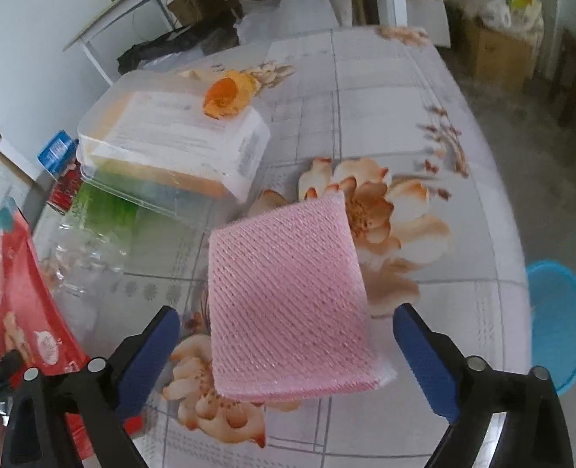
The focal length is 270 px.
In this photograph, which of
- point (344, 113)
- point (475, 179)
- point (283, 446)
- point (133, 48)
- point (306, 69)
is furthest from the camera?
point (133, 48)

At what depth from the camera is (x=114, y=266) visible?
7.36 inches

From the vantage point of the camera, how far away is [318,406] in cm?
10.6

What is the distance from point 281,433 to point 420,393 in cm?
6.8

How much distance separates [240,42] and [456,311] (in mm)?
1169

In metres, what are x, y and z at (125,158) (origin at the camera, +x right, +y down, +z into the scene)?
(-0.107, -0.050, 0.149)

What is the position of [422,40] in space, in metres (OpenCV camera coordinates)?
(0.191, -0.275, 0.268)

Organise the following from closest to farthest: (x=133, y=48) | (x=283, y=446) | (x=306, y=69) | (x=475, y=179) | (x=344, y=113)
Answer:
(x=283, y=446), (x=475, y=179), (x=344, y=113), (x=306, y=69), (x=133, y=48)

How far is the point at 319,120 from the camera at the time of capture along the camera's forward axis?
20.4cm

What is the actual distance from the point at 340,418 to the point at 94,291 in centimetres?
20.8

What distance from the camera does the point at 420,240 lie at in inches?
5.25

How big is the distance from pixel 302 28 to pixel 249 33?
0.779ft

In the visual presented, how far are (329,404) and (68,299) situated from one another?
24.3cm

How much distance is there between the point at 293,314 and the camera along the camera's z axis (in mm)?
95

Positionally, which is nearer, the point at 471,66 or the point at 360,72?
the point at 360,72

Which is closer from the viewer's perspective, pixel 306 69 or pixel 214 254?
pixel 214 254

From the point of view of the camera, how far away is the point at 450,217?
0.13m

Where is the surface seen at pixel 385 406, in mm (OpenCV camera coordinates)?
(45, 79, 98)

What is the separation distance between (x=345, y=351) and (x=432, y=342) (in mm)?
30

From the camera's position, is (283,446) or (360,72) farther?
(360,72)

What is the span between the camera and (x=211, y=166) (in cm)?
15.0

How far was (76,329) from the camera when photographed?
0.17m

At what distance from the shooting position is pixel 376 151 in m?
0.17
